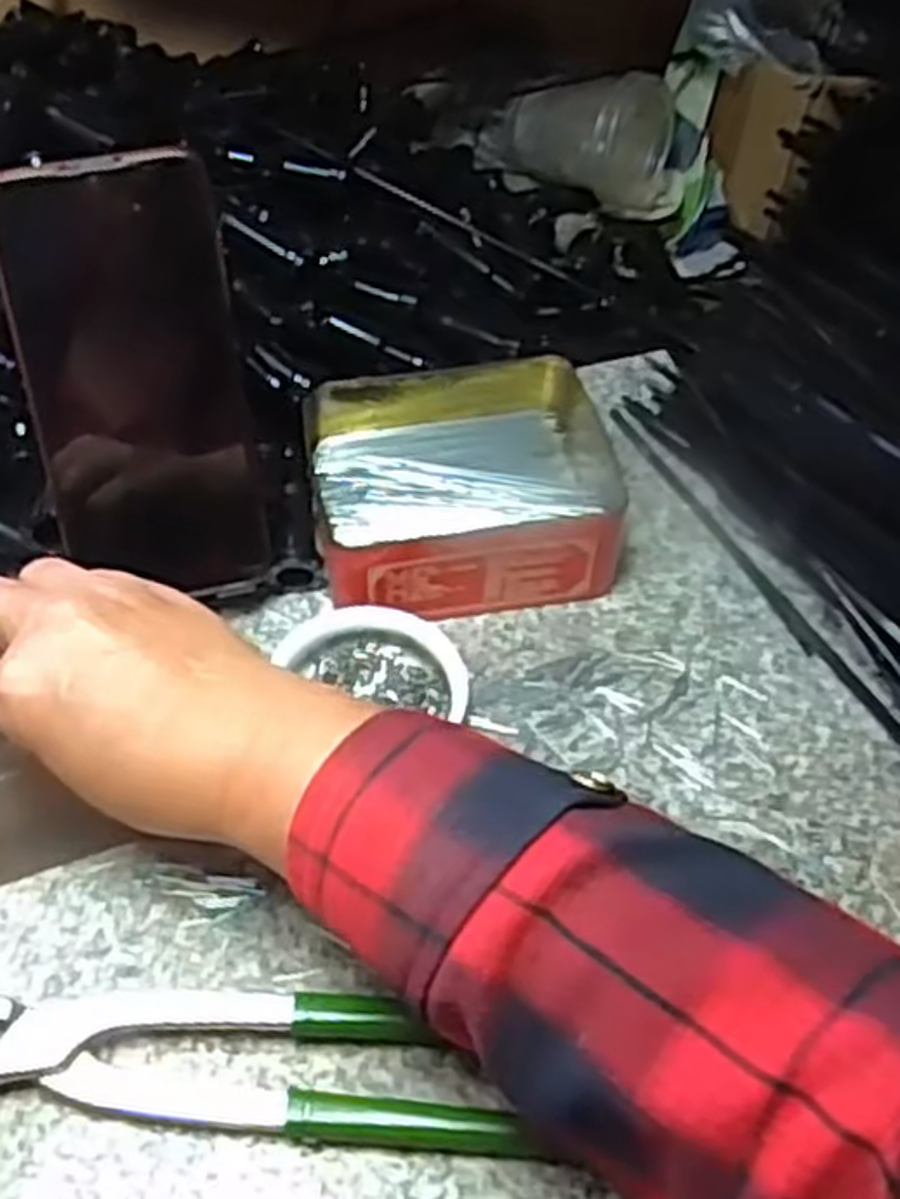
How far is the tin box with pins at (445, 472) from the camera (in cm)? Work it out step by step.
Edge pixels: (310, 482), (624, 482)
True size ≈ 13.1 cm
Size in the image = 624 - 310 = 314 px
Focal length ≈ 1180 px
Distance from the camera = focal length × true size / size in the image = 1180 × 13.1 / 314 = 49.2 cm
